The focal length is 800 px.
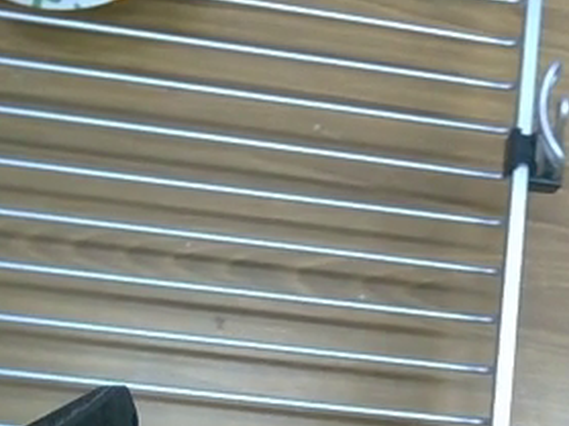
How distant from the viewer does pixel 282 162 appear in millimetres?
430

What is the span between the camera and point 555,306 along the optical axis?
40.7 cm

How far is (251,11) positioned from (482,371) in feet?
0.759

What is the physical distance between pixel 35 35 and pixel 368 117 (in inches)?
7.07

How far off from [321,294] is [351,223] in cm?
4.1

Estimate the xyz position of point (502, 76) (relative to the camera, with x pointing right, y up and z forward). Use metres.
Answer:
(0.122, 0.076, 0.445)

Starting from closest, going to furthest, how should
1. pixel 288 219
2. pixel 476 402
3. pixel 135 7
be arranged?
pixel 476 402, pixel 288 219, pixel 135 7

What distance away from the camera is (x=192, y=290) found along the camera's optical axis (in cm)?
41.1

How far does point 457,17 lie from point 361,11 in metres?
0.054

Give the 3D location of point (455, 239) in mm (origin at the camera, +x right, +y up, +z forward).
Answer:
(91, -14, 418)

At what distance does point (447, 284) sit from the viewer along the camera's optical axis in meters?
0.411

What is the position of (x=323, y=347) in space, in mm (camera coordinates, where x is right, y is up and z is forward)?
(20, -68, 402)

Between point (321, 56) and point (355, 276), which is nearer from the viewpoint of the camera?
point (355, 276)

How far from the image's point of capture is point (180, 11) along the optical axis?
455mm

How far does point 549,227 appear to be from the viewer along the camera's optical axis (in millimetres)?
419

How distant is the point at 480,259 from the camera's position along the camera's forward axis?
41.4 cm

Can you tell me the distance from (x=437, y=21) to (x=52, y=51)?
0.681ft

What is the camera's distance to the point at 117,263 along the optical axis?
41.5 centimetres

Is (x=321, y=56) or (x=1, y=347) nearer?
(x=1, y=347)

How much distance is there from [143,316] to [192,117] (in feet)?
0.356

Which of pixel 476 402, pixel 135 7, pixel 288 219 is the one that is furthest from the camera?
pixel 135 7

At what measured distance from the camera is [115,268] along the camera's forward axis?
415 mm
